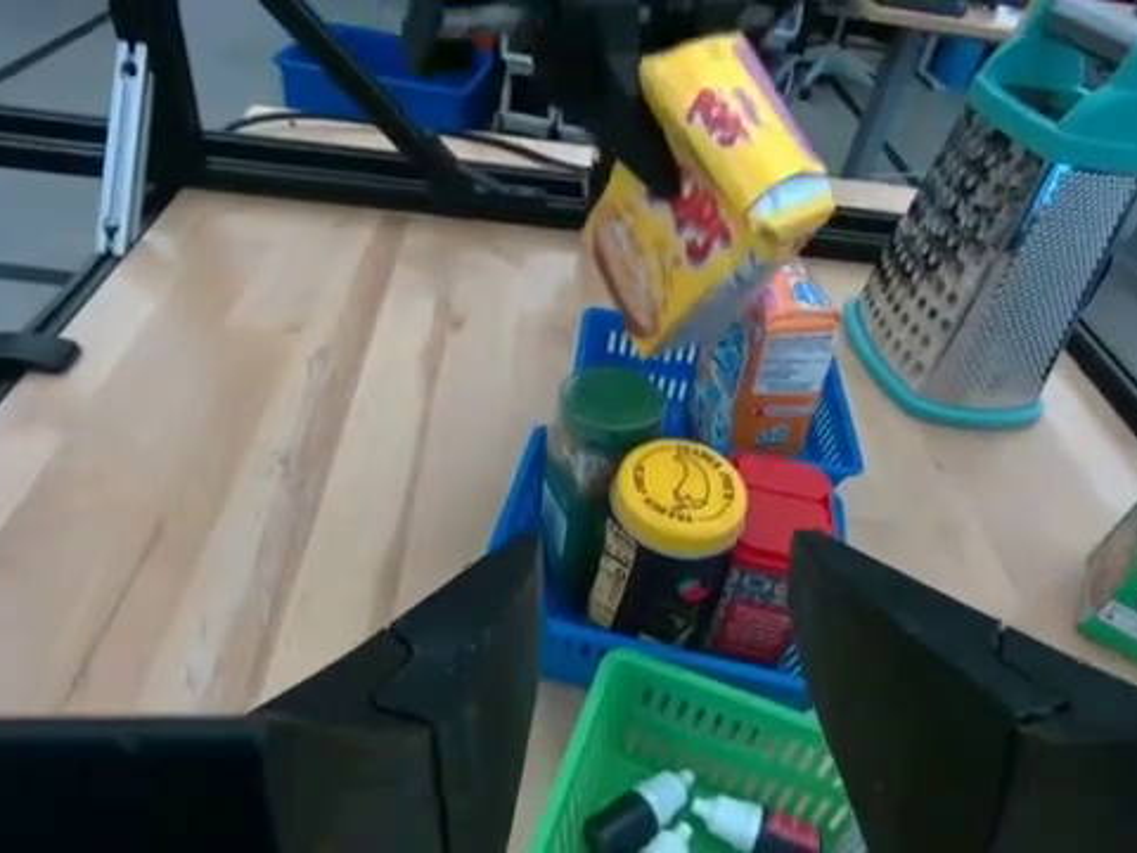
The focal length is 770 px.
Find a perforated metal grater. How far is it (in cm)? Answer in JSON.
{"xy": [960, 311], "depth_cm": 48.2}
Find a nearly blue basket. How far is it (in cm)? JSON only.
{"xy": [576, 640], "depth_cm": 30.4}
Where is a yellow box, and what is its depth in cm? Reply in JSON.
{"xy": [688, 252], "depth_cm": 30.2}
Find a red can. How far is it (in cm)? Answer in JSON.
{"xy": [787, 484], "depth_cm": 32.7}
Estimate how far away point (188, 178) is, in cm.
60.9
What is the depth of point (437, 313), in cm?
53.2
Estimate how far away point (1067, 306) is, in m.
0.478
